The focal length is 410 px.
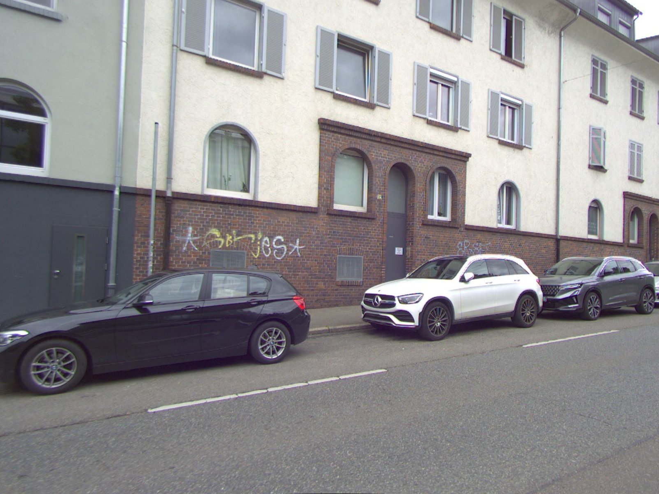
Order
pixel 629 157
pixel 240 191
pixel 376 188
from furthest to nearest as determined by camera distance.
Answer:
pixel 629 157
pixel 376 188
pixel 240 191

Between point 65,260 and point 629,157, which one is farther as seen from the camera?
point 629,157

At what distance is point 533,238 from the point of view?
628 inches

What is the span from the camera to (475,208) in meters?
14.4

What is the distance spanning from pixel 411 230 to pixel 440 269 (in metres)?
3.00

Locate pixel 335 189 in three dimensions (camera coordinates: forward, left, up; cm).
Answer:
(1192, -17, 163)

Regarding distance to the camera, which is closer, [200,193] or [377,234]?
[200,193]

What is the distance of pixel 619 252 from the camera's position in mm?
19308

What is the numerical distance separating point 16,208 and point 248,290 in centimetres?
508

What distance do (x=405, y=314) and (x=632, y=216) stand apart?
19.2 metres

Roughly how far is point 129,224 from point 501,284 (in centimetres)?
823

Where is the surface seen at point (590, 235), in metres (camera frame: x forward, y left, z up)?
(17.96, -11.75, 0.50)

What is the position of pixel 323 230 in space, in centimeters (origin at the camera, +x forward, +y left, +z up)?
(1130, 17, 44)

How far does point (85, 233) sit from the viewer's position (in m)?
8.53

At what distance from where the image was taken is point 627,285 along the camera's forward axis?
1120cm

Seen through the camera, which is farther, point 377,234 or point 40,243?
point 377,234

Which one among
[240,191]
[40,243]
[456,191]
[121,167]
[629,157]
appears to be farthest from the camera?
[629,157]

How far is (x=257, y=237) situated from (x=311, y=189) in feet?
6.71

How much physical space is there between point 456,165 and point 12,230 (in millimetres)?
12282

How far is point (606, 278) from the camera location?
35.4 feet

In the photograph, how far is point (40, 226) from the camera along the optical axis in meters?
8.19

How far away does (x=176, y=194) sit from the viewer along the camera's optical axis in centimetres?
939

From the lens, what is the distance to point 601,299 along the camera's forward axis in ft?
34.5
